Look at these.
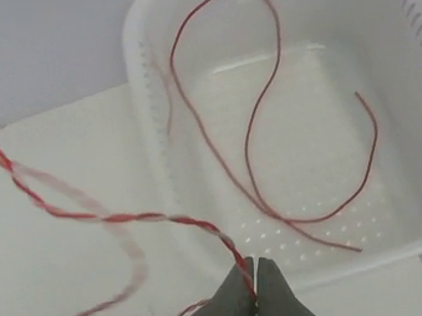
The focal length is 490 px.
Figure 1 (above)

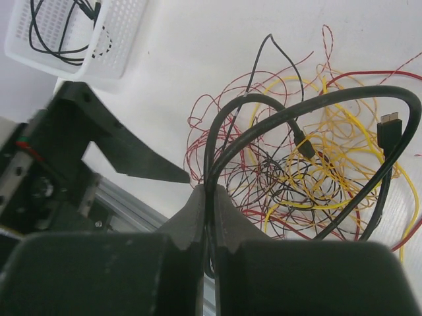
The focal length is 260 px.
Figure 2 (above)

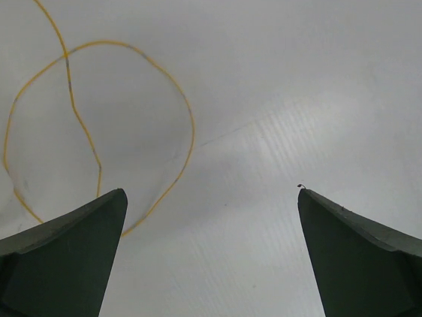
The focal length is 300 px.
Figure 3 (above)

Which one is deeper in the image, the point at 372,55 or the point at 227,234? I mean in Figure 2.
point at 372,55

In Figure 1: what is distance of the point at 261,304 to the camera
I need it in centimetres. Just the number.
9.9

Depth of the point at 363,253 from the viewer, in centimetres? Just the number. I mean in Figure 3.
8.4

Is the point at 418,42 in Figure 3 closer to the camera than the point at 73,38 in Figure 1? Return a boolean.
True

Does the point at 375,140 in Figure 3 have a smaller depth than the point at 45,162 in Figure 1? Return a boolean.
True

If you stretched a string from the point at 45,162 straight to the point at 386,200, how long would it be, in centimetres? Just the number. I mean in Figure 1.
43.6

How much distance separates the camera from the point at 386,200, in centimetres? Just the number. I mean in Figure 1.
57.2

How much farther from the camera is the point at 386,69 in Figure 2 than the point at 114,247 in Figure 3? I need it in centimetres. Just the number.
19.6

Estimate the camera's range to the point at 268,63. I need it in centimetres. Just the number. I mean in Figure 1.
68.5

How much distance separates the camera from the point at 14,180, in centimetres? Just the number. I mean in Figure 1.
64.2

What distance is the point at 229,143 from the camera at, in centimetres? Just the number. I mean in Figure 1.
63.0

